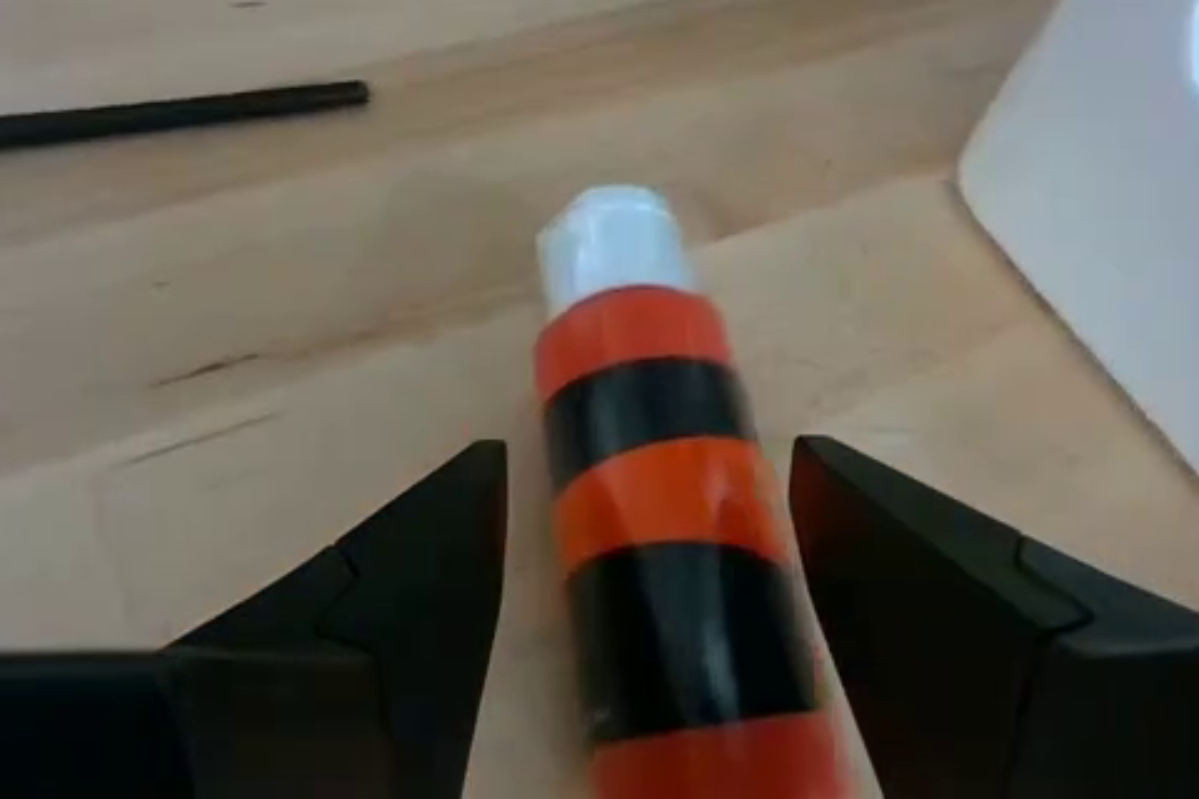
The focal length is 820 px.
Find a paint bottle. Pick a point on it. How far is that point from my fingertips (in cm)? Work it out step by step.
Where the fingertips would meet: at (669, 483), depth ~ 10.9 cm
Paint bottle: at (708, 725), depth ~ 9.6 cm
Forward = object depth - fingertip depth = 9.6 - 10.9 = -1.3 cm
Right of the fingertips ~ 0.3 cm
Down from the fingertips ~ 2.7 cm
Straight-line distance = sqrt(forward**2 + right**2 + down**2) = sqrt((-1.3)**2 + 0.3**2 + 2.7**2) = 3.0 cm
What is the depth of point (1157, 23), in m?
0.146
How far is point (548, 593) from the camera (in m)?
0.134
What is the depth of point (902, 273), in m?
0.190
